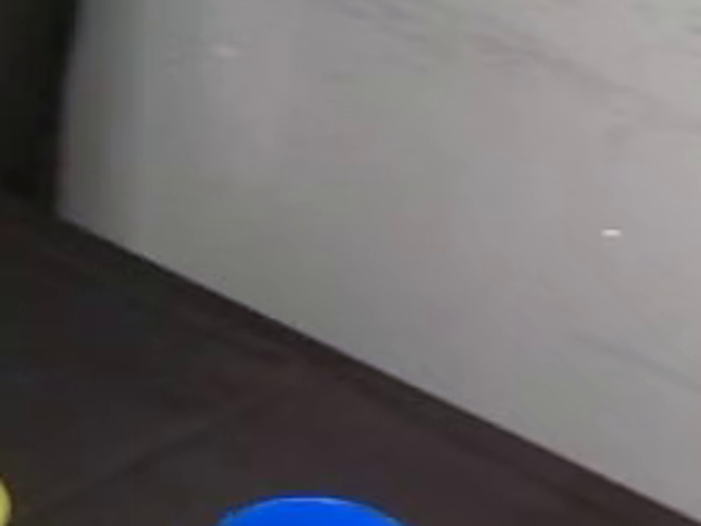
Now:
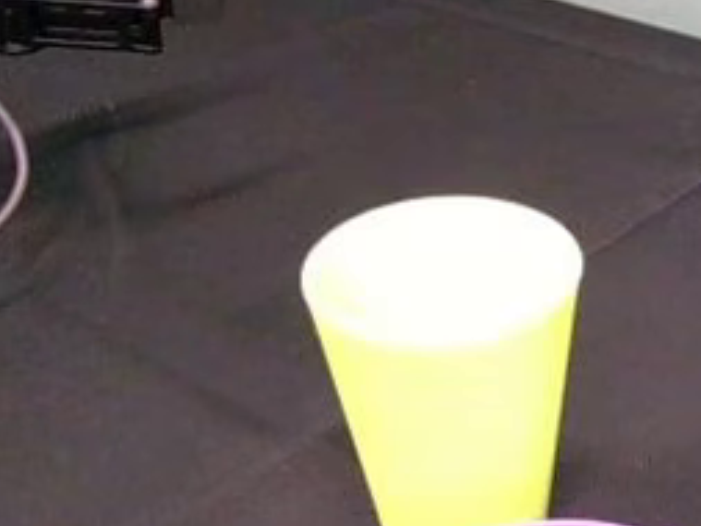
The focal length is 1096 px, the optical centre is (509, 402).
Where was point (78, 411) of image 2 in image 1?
out of view
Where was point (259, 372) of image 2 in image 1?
out of view
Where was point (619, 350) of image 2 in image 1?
out of view
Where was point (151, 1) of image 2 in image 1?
out of view
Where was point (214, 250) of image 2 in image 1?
out of view
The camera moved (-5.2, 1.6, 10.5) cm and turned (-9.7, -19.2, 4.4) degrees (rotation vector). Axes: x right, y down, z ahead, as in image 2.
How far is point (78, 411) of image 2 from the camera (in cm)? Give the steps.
Same point in image 1: out of view, so can't triangulate
Depth: about 34.7 cm
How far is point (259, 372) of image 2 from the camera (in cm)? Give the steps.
Same point in image 1: out of view, so can't triangulate
Depth: about 36.0 cm
